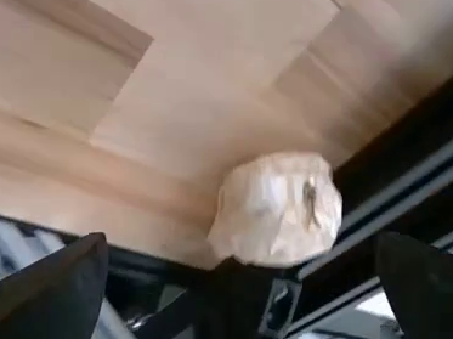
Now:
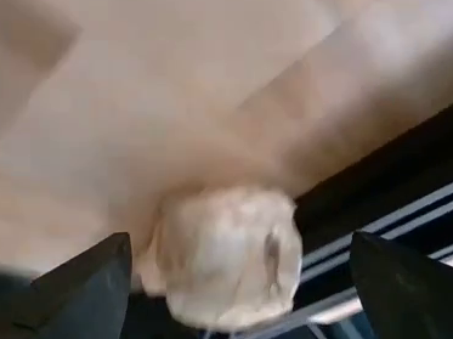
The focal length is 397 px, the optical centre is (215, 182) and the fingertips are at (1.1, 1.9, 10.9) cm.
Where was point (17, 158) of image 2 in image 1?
[115, 140]
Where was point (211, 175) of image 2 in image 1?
[262, 145]
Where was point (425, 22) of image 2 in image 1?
[415, 3]
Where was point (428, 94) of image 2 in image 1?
[439, 60]
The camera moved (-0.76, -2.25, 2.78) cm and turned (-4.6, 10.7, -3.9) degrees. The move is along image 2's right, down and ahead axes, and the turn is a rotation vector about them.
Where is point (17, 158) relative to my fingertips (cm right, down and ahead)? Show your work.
In image 1: (115, 140)
Lens distortion: small
With the camera's turn undone = (115, 140) rotated by (4.6, -10.7, 3.9) degrees = (34, 93)
Disparity in y = 93 - 158 = -65 px
Pixels from centre = 93 - 182 = -89 px
Depth = (focal length * move down - pixels from centre * move ahead) / disparity = (397 * (-2.25) - (-89) * 2.78) / (-65) = (-893.25 - (-247.42)) / (-65) = -645.83 / (-65) = 9.9 cm
Right of the camera = (x - centre x) * depth / focal length = (17 - 215) * 9.9 / 397 = -4.9 cm
Down from the camera = (y - centre y) * depth / focal length = (158 - 182) * 9.9 / 397 = -0.6 cm
Offset = (right, down, depth) - fingertips = (-4.9, -0.6, 9.9) - (1.1, 1.9, 10.9) = (-6.0, -2.5, -1.0) cm
Between the fingers? no
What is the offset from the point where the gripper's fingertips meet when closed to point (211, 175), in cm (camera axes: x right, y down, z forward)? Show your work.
In image 1: (262, 145)
Lens distortion: small
With the camera's turn undone = (262, 145) rotated by (4.6, -10.7, 3.9) degrees = (191, 114)
Disparity in y = 114 - 175 = -61 px
Pixels from centre = 114 - 182 = -68 px
Depth = (focal length * move down - pixels from centre * move ahead) / disparity = (397 * (-2.25) - (-68) * 2.78) / (-61) = (-893.25 - (-189.04)) / (-61) = -704.21 / (-61) = 11.5 cm
Right of the camera = (x - centre x) * depth / focal length = (211 - 215) * 11.5 / 397 = -0.1 cm
Down from the camera = (y - centre y) * depth / focal length = (175 - 182) * 11.5 / 397 = -0.2 cm
Offset = (right, down, depth) - fingertips = (-0.1, -0.2, 11.5) - (1.1, 1.9, 10.9) = (-1.2, -2.1, 0.6) cm
Between the fingers? maybe
